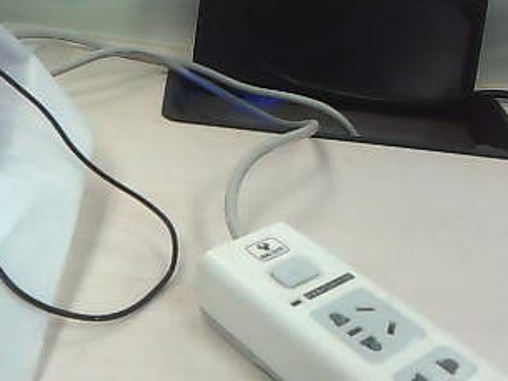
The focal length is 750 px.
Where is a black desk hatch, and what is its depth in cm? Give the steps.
Position in the image: (352, 45)
Edge pixels: (195, 39), (477, 72)
Size in pixels = sqrt((477 - 195)^2 + (72 - 39)^2) = 284 px
Real size: about 22.5 cm
Depth = focal length * real size / size in pixels = 750 * 22.5 / 284 = 59.4 cm
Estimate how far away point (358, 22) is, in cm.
59.8
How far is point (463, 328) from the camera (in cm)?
36.2
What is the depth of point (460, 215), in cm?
45.3
